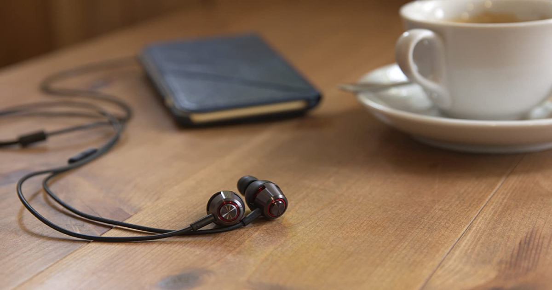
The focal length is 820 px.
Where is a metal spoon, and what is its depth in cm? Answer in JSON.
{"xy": [370, 86], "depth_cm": 49.4}
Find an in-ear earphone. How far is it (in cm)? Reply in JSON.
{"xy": [216, 205], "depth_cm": 37.4}
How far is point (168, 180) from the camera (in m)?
0.434
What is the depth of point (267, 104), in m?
0.505
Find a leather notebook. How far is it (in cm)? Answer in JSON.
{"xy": [226, 80], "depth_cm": 54.4}
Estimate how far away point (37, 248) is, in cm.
37.3
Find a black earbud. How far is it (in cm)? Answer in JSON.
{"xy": [263, 196], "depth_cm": 38.0}
